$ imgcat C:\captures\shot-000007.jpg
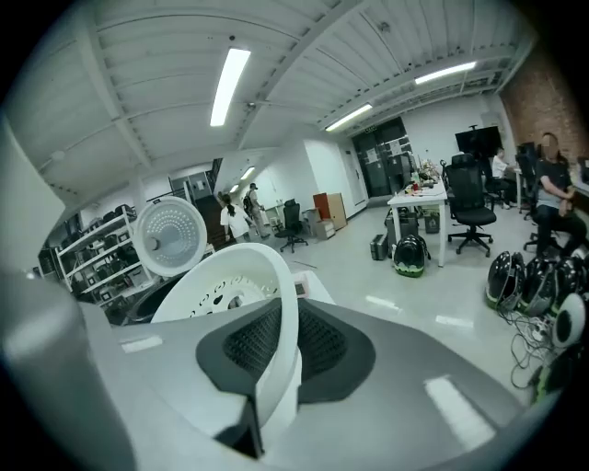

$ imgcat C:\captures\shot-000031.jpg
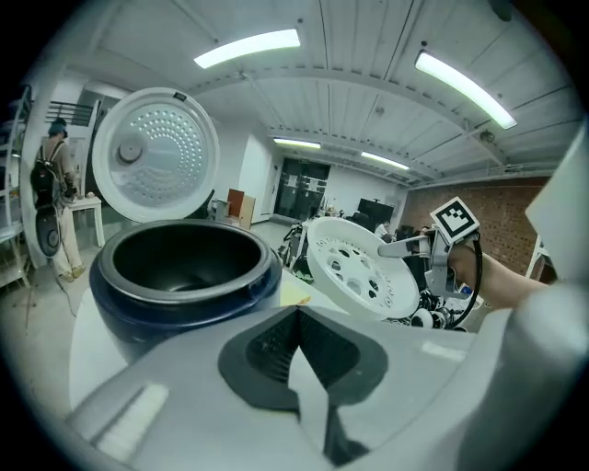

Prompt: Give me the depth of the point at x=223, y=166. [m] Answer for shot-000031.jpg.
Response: 2.95 m

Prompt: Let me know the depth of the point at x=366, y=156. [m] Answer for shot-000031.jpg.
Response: 2.74 m

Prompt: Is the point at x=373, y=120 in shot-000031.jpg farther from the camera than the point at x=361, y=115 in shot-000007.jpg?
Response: no

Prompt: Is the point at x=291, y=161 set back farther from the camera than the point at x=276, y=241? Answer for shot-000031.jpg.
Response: yes

